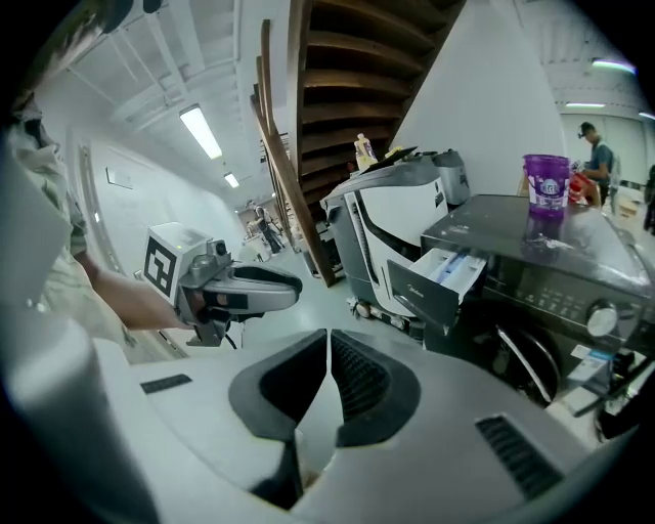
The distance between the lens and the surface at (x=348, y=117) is 1.13 metres.
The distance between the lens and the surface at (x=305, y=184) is 1.66 metres.
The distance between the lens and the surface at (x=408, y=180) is 0.60 metres.
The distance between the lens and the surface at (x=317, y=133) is 1.27 metres.
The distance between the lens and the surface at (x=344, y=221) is 0.94 metres.
